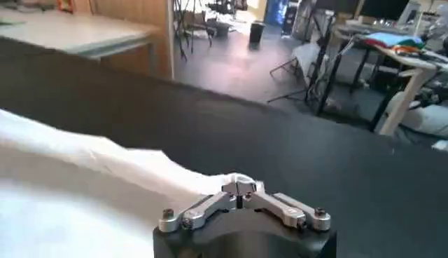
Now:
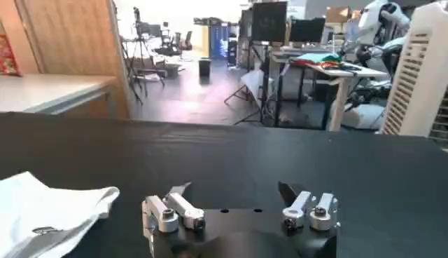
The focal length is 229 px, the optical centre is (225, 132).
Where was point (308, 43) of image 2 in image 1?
[382, 21]
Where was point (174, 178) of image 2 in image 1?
[195, 160]
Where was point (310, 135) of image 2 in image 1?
[369, 138]
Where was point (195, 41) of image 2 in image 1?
[252, 2]
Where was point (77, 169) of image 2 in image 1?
[95, 125]
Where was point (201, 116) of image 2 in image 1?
[243, 83]
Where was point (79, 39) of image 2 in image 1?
out of view
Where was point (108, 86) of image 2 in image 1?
[152, 37]
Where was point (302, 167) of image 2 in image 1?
[353, 180]
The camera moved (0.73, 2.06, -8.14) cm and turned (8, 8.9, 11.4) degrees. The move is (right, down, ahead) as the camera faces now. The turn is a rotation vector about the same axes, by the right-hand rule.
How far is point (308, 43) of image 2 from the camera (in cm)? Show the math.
Same point in image 1: (382, 21)
Lens distortion: small
With the camera's turn undone = (382, 21) rotated by (-8, -8.9, -11.4) degrees = (309, 44)
Disparity in x = 309 − 308 = 1 px, too small to triangulate
Depth ≈ 387.7 cm
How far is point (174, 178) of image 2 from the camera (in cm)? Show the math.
Same point in image 1: (195, 160)
Lens distortion: small
With the camera's turn undone = (195, 160) rotated by (-8, -8.9, -11.4) degrees = (166, 204)
Disparity in y = 204 − 178 = 26 px
Pixels from centre = 204 − 132 = 72 px
Depth = (focal length × move down − pixels from centre × move ahead) ÷ disparity = (229 × 2.06 − 72 × (-8.14)) ÷ 26 = (471.74 − (-586.08)) ÷ 26 = 1057.82 ÷ 26 = 40.7 cm
